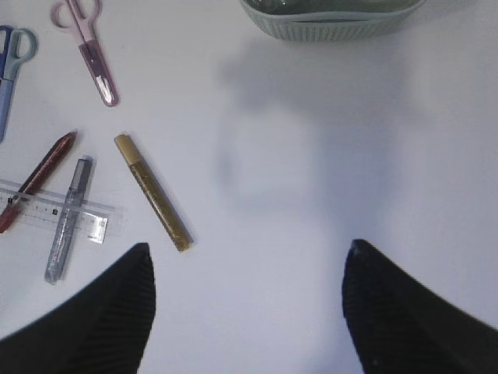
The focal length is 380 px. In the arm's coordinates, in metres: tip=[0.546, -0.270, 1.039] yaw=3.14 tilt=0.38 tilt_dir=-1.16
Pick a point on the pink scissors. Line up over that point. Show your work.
Pink scissors: at (80, 27)
Where the gripper would land: (282, 178)
Offset right in the picture ≈ -0.205 m
Offset up in the picture ≈ 0.151 m
Picture right, in the arm's axes = (cos(yaw), sin(yaw)) = (cos(3.14), sin(3.14)) = (-1.000, 0.002)
Picture up, in the arm's axes = (-sin(yaw), cos(yaw)) = (-0.002, -1.000)
Move = offset right · picture right + offset up · picture up = -0.205 · (-1.000, 0.002) + 0.151 · (-0.002, -1.000) = (0.205, -0.151) m
Target = tip + move = (0.546, -0.270) + (0.205, -0.151) = (0.751, -0.421) m
Length of the move = √(0.205² + (-0.151)²) = 0.255 m
Already lined up (within 0.02 m)? 0.255 ≥ 0.02, so no
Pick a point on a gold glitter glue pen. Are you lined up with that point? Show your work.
Gold glitter glue pen: at (159, 202)
Where the gripper would land: (282, 178)
Offset right in the picture ≈ -0.118 m
Offset up in the picture ≈ -0.024 m
Picture right, in the arm's axes = (cos(yaw), sin(yaw)) = (cos(3.14), sin(3.14)) = (-1.000, 0.002)
Picture up, in the arm's axes = (-sin(yaw), cos(yaw)) = (-0.002, -1.000)
Move = offset right · picture right + offset up · picture up = -0.118 · (-1.000, 0.002) + (-0.024) · (-0.002, -1.000) = (0.118, 0.024) m
Target = tip + move = (0.546, -0.270) + (0.118, 0.024) = (0.664, -0.246) m
Length of the move = √(0.118² + 0.024²) = 0.120 m
Lined up (within 0.02 m)? 0.120 ≥ 0.02, so no
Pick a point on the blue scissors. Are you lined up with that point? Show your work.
Blue scissors: at (11, 61)
Where the gripper would land: (282, 178)
Offset right in the picture ≈ -0.281 m
Offset up in the picture ≈ 0.118 m
Picture right, in the arm's axes = (cos(yaw), sin(yaw)) = (cos(3.14), sin(3.14)) = (-1.000, 0.002)
Picture up, in the arm's axes = (-sin(yaw), cos(yaw)) = (-0.002, -1.000)
Move = offset right · picture right + offset up · picture up = -0.281 · (-1.000, 0.002) + 0.118 · (-0.002, -1.000) = (0.281, -0.119) m
Target = tip + move = (0.546, -0.270) + (0.281, -0.119) = (0.827, -0.389) m
Length of the move = √(0.281² + (-0.119)²) = 0.305 m
Lined up (within 0.02 m)? 0.305 ≥ 0.02, so no
